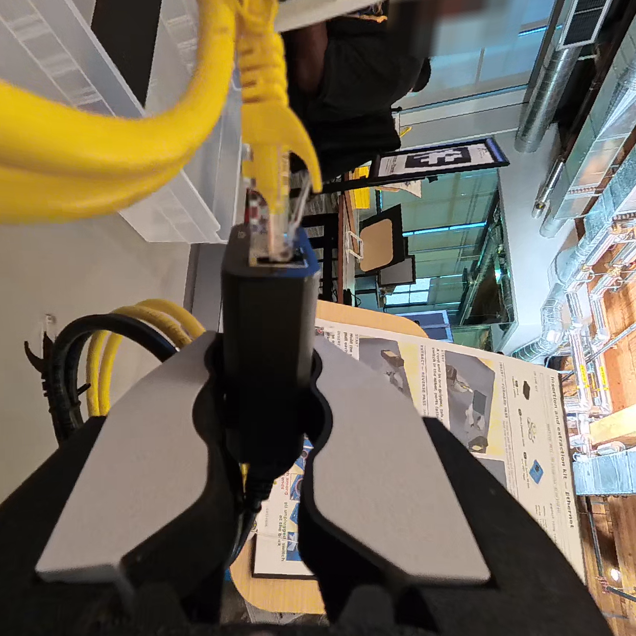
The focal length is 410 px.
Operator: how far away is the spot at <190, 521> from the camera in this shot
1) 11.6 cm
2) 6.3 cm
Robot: 2
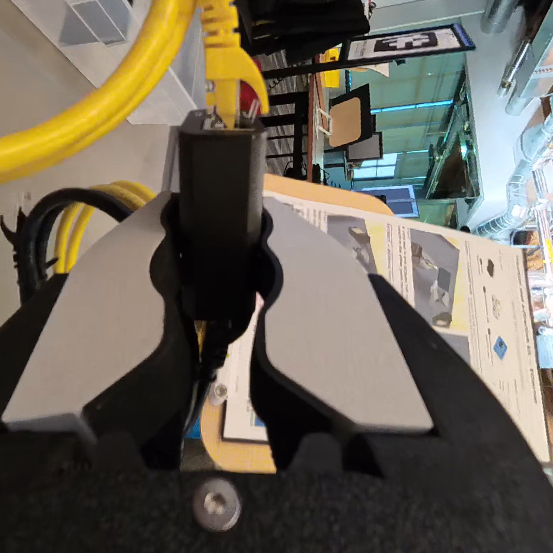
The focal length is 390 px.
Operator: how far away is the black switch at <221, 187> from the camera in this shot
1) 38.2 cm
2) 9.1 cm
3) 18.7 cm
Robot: 2
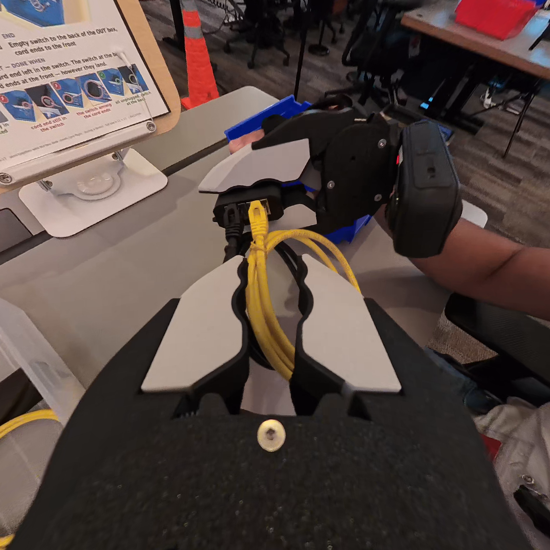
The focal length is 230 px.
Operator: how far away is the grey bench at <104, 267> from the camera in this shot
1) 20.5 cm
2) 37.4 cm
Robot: 2
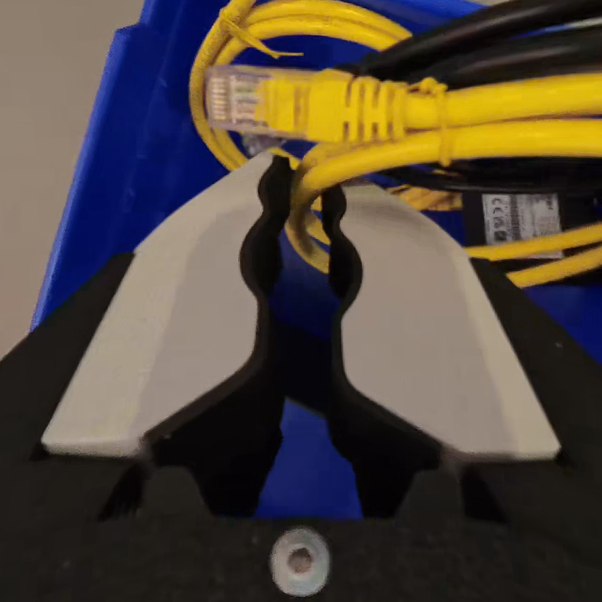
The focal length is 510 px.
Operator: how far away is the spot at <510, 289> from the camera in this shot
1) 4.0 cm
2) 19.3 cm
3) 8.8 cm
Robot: 3
